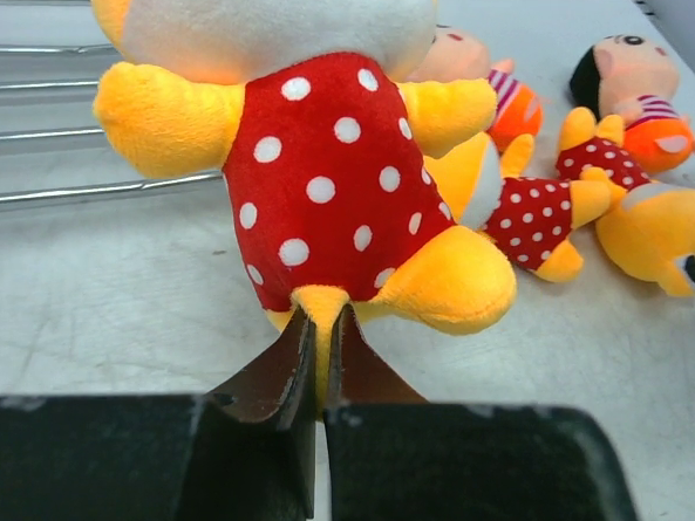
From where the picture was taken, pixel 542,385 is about 38.6 centimetres away.
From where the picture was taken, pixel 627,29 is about 68.6 centimetres away.
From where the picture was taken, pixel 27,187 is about 38.3 centimetres away.
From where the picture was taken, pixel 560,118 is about 55.6 centimetres away.
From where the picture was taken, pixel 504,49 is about 60.3 centimetres away.
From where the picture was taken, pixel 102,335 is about 33.9 centimetres away.
